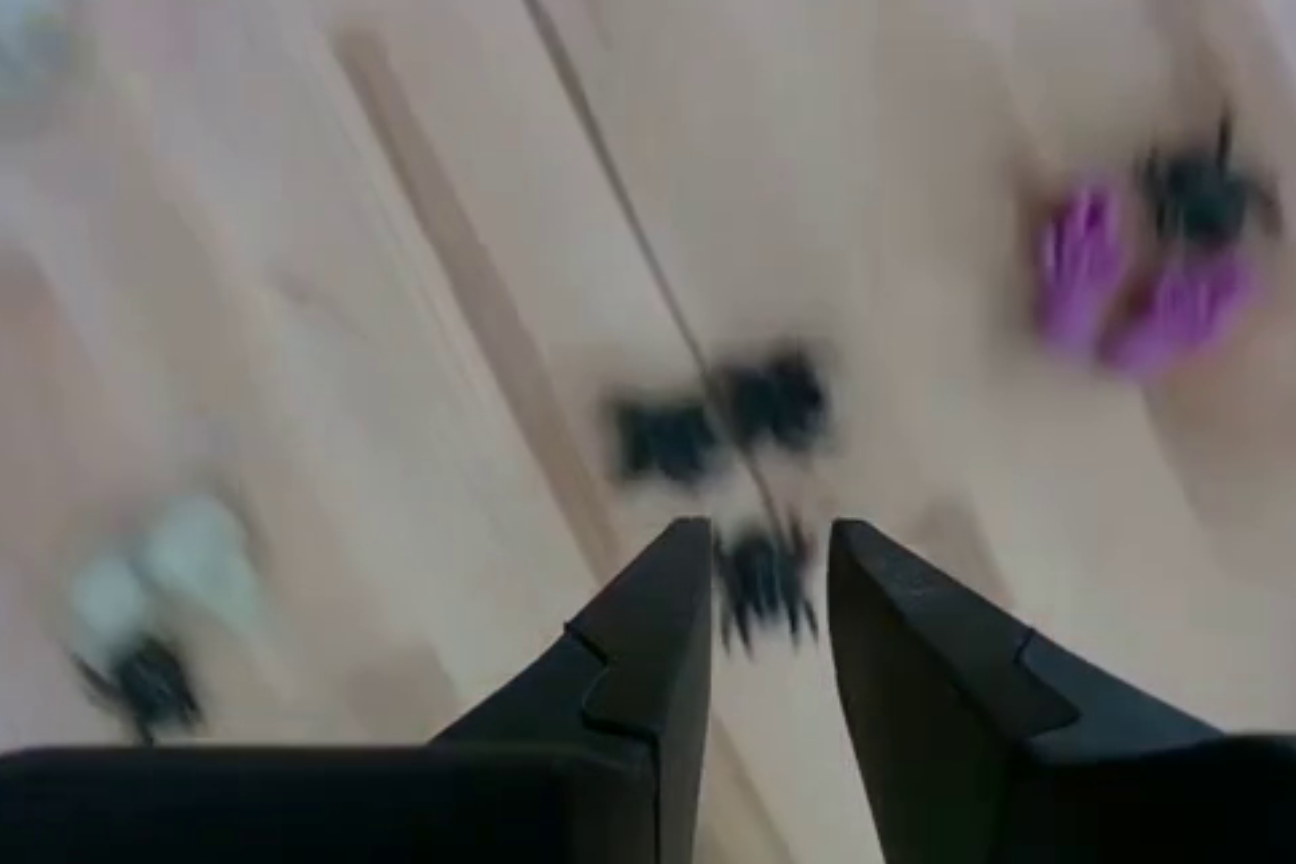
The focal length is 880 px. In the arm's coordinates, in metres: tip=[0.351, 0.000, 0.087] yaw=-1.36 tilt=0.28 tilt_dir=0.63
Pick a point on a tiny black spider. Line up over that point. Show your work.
Tiny black spider: at (774, 395)
Spot straight below the gripper: (801, 463)
Error right in the image ≈ -0.007 m
Error up in the image ≈ 0.015 m
Image right, in the arm's axes = (cos(yaw), sin(yaw)) = (cos(-1.36), sin(-1.36)) = (0.209, -0.978)
Image up, in the arm's axes = (-sin(yaw), cos(yaw)) = (0.978, 0.209)
Move = error right · image right + error up · image up = -0.007 · (0.209, -0.978) + 0.015 · (0.978, 0.209) = (0.013, 0.010) m
New position = tip + move = (0.351, 0.000) + (0.013, 0.010) = (0.364, 0.010) m
Length of the move = √(0.013² + 0.010²) = 0.016 m
Lined up already (within 0.02 m)? 0.016 < 0.02, so yes
